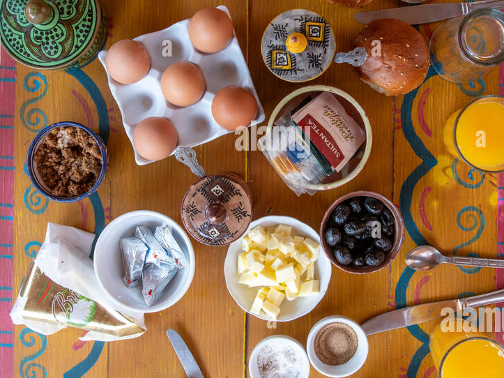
Tell me if the cheese wedge package would slide into a 20 cm opening without touching the sides. Answer: Yep
Not the length, the width: how wide is the white plastic egg tray? Answer in a sentence. Answer: Edge to edge, the white plastic egg tray spans 13.2 cm.
I'd like the distance from the camera to the white plastic egg tray. Answer in a sentence. Answer: Measured from the camera, the white plastic egg tray is 65.5 cm away.
